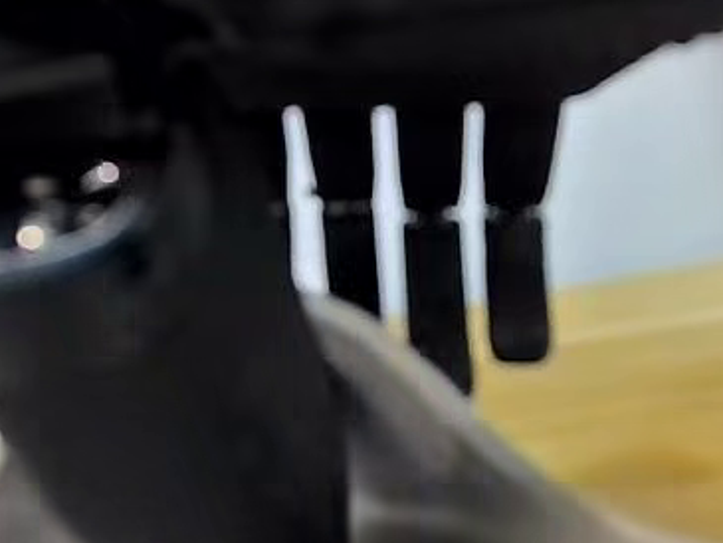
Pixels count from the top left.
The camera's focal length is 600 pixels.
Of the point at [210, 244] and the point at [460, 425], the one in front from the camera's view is the point at [210, 244].
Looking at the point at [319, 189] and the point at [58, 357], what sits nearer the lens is the point at [58, 357].
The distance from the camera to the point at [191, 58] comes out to 0.061 metres.
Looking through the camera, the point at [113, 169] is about 0.062 metres away.
